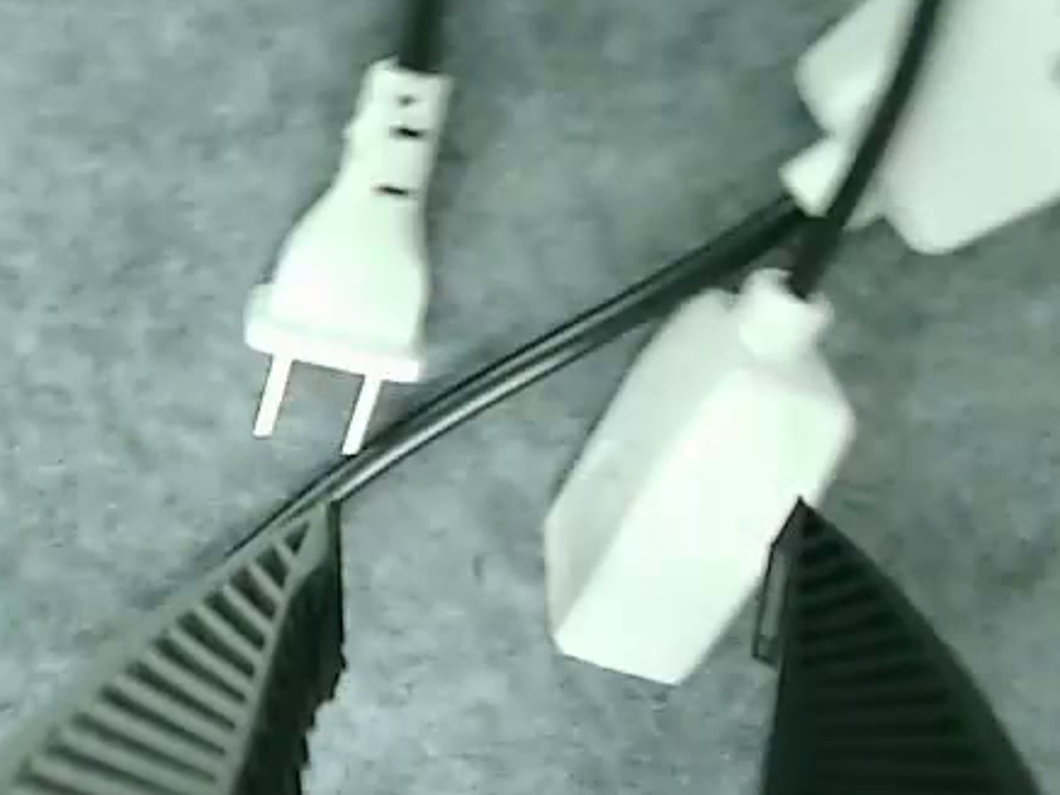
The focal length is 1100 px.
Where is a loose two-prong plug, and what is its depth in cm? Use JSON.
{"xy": [341, 278], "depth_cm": 14.4}
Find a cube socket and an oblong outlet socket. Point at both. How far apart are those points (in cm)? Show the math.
Cube socket: pixel (1039, 10), depth ~ 12.2 cm
Oblong outlet socket: pixel (698, 485), depth ~ 14.1 cm
Offset across the image ~ 6.4 cm
Depth offset = 14.1 - 12.2 = 1.9 cm
Distance = sqrt(offset across the image**2 + depth offset**2) = sqrt(6.4**2 + 1.9**2) = 6.7 cm
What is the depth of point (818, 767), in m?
0.09
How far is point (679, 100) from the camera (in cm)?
14.5
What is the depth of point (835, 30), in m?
0.14
